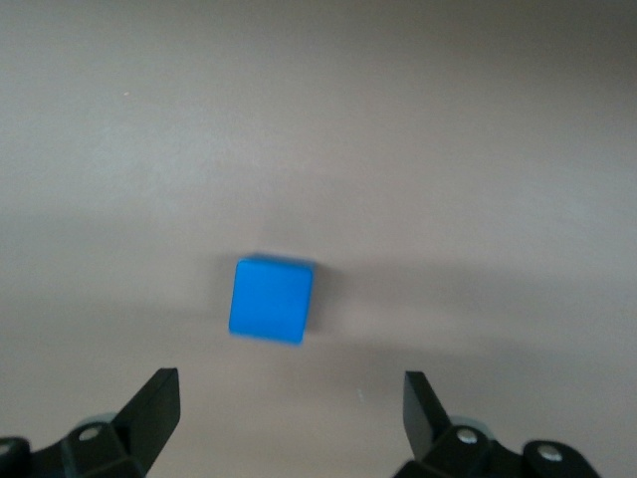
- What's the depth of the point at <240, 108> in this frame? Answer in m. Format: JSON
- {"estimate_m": 0.287}
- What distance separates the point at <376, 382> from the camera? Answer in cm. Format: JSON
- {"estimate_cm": 30.0}
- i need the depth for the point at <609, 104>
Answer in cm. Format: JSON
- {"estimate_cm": 28.1}
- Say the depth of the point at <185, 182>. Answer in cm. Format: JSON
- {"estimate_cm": 29.1}
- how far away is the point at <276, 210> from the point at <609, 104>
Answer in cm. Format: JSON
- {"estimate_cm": 25.9}
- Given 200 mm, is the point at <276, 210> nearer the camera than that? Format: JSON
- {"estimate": false}
